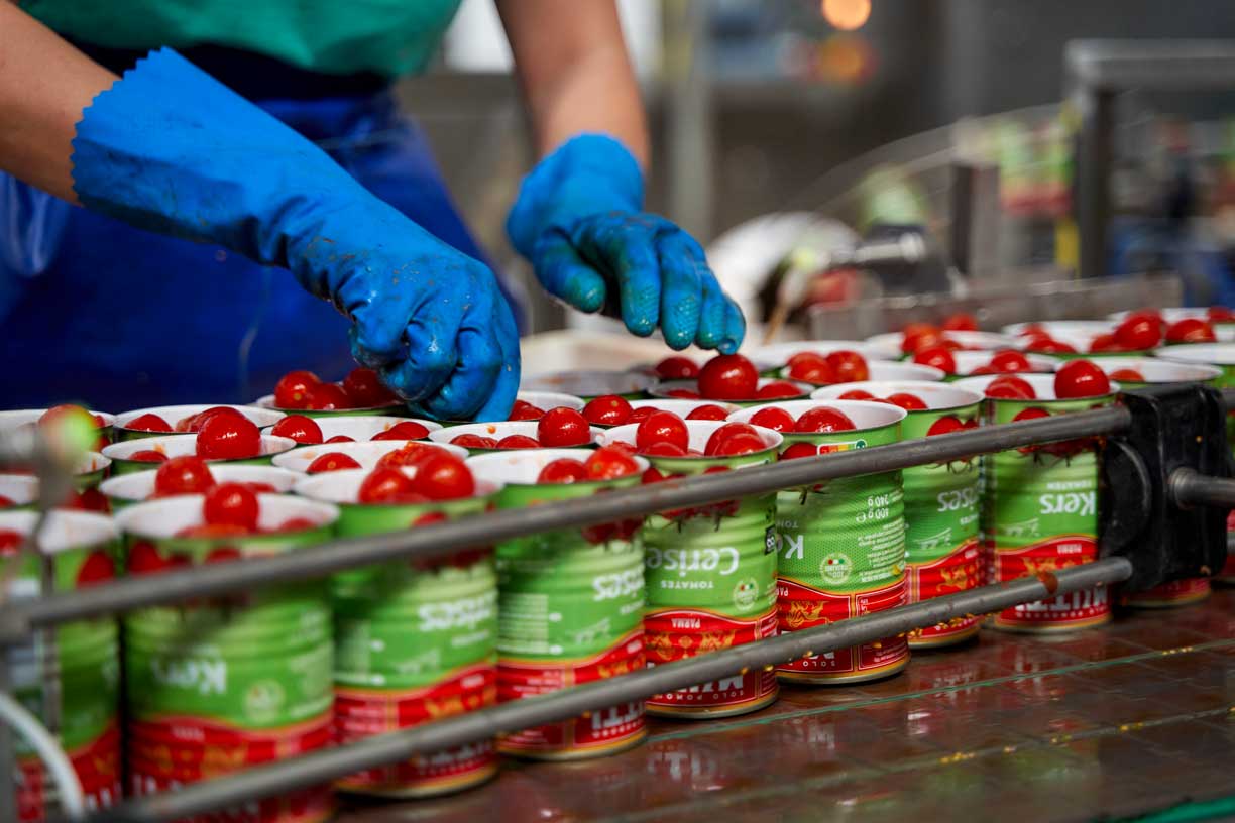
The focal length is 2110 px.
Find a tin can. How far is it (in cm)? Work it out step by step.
Position in the image: (410, 641)
Edges: (363, 469), (430, 795)
Size in the image = √((430 - 363)² + (795 - 469)²) = 333 px
Physical size ≈ 11.6 cm
Distance = focal length · physical size / size in the image = 2110 · 11.6 / 333 = 73.5 cm
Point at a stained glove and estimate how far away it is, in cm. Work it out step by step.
Position in the image: (303, 231)
Edges: (95, 98), (518, 379)
Size in the image = √((518 - 95)² + (379 - 98)²) = 508 px
Physical size ≈ 23.2 cm
Distance = focal length · physical size / size in the image = 2110 · 23.2 / 508 = 96.4 cm
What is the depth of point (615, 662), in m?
0.777
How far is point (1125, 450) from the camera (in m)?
0.918
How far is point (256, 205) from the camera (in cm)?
96.7
